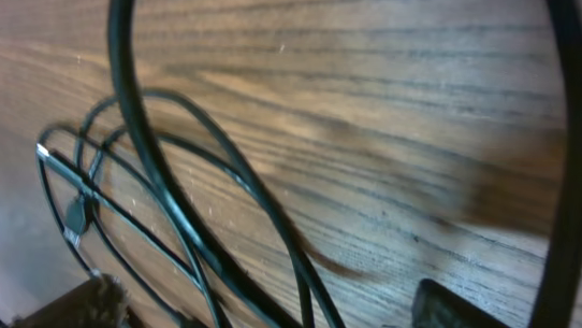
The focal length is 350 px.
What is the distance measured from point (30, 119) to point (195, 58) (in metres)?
0.18

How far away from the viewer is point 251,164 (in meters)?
0.15

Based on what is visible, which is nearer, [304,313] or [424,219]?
[424,219]

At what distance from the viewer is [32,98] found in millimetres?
234

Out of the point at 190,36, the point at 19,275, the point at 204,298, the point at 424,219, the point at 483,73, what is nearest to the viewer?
the point at 483,73

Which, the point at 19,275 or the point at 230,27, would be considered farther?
the point at 19,275

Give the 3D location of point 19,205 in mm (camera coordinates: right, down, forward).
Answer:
(-257, 40, 314)

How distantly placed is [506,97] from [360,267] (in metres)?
0.08

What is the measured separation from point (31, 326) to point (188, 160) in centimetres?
11.2

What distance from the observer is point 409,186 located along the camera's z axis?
0.386ft

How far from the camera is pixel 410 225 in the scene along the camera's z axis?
12.1 cm

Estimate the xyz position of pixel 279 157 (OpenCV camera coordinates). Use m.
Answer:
(-0.005, -0.003, 0.141)

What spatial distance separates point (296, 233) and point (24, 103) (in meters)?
0.23

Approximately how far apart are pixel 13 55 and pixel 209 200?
18.8cm

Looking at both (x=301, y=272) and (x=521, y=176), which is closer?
(x=521, y=176)

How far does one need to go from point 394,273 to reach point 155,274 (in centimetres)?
15.9

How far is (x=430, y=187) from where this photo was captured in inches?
4.49

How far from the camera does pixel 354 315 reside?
14.6 cm

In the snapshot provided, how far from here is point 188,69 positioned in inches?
5.97

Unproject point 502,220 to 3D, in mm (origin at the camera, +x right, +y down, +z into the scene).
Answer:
(63, 17, 107)

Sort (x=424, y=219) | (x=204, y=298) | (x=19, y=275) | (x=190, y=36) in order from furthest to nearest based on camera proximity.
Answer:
(x=19, y=275)
(x=204, y=298)
(x=190, y=36)
(x=424, y=219)

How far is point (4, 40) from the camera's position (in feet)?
0.75

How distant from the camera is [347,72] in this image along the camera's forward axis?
0.12 metres
